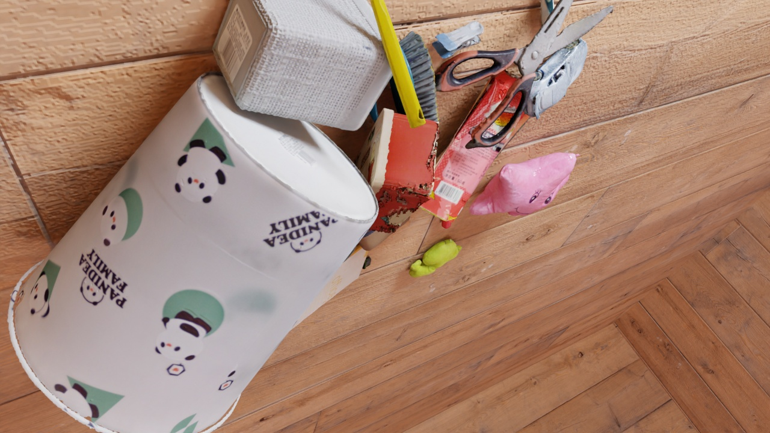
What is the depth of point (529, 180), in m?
0.850
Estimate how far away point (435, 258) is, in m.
0.999
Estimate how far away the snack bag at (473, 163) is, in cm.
73.2
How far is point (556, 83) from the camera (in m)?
0.673
